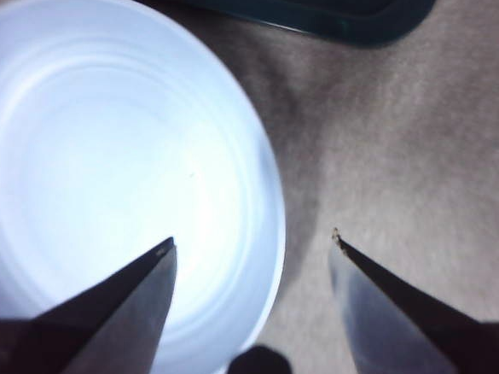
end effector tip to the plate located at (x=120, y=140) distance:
10.2cm
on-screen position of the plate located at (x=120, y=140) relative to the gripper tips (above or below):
above
